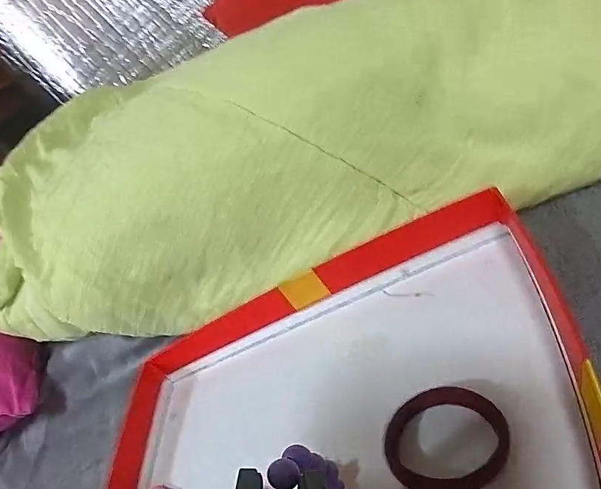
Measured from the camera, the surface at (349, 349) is 0.232 m away.
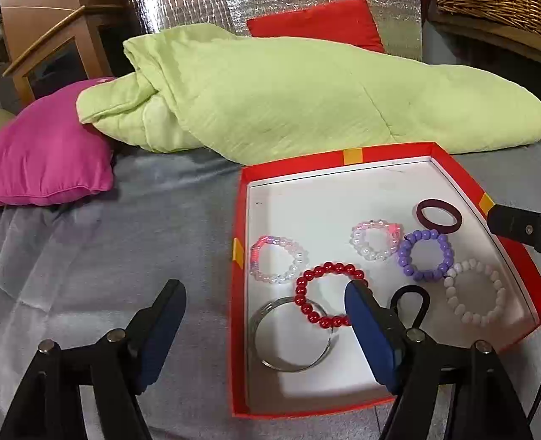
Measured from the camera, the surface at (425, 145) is 0.294 m away.
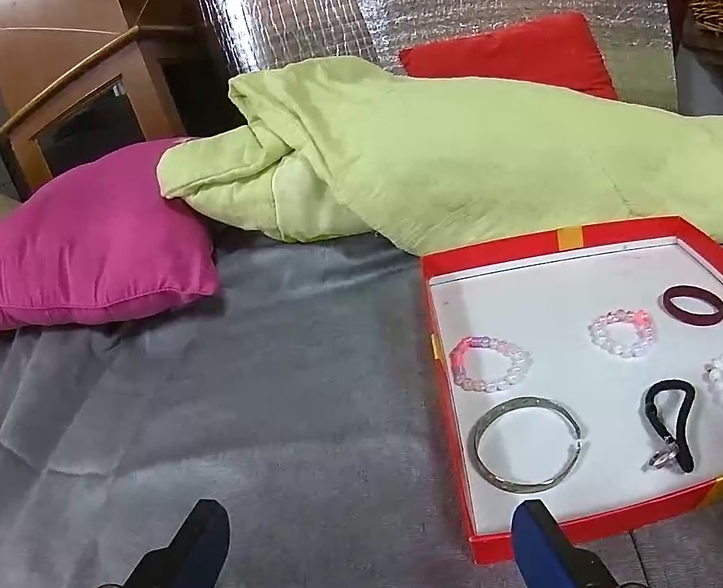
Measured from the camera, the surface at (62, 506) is 0.291 m away.
